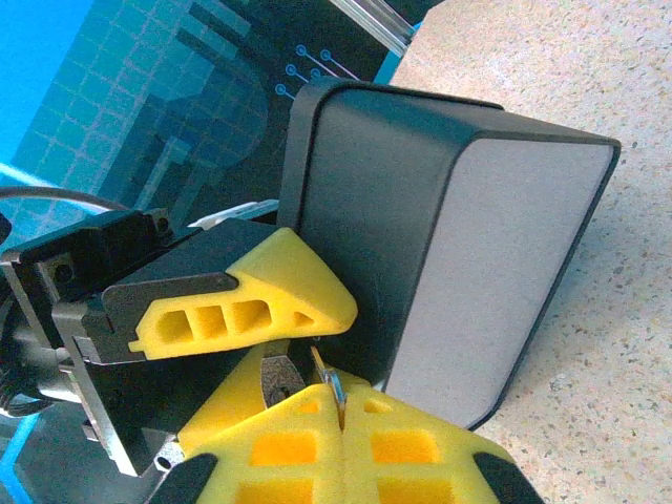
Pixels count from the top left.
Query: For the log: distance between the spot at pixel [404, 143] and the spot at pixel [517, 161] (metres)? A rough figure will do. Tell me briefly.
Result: 0.04 metres or so.
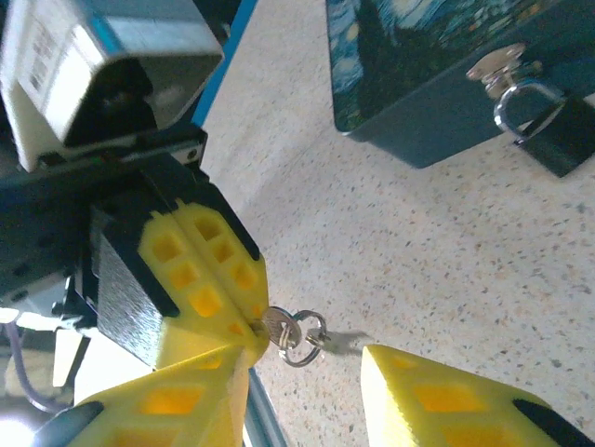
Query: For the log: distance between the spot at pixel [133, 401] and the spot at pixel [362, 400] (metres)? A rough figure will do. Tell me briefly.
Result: 0.21 metres or so.
